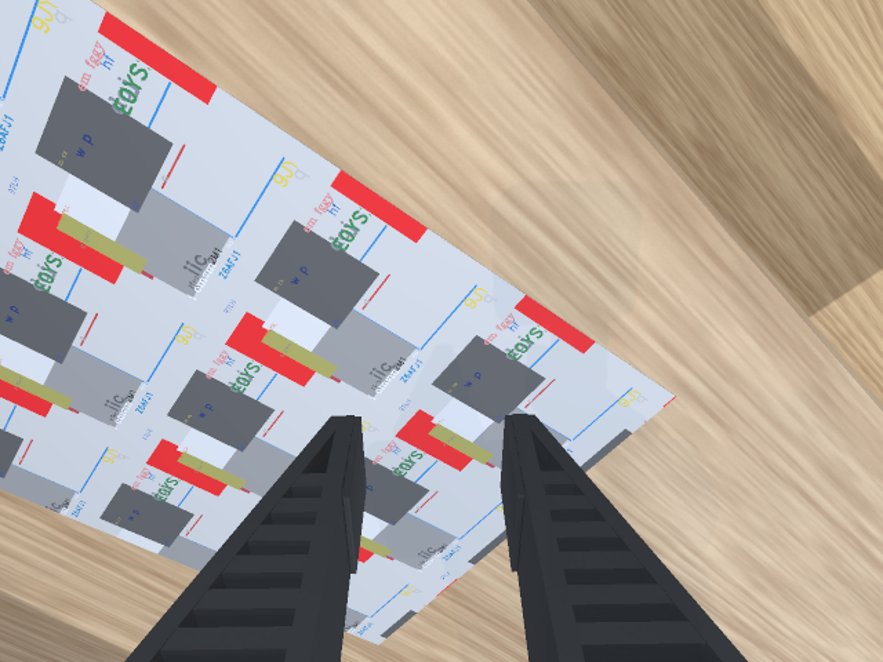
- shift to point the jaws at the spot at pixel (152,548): 132 mm left and 166 mm down.
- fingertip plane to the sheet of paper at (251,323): 118 mm.
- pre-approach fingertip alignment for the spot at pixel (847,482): 175 mm right and 120 mm down.
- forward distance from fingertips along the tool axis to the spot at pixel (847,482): 116 mm.
